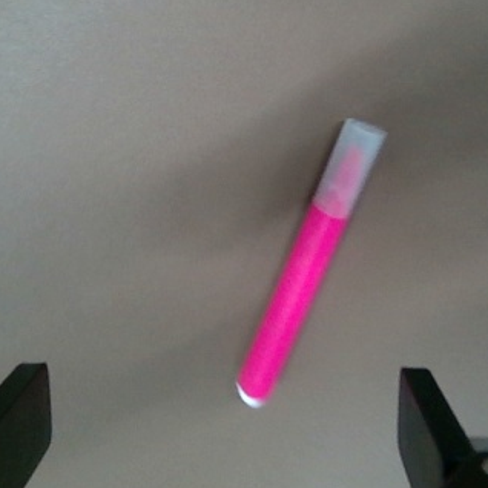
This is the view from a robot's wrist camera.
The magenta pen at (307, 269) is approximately 16mm in width.
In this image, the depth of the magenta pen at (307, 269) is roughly 235mm.
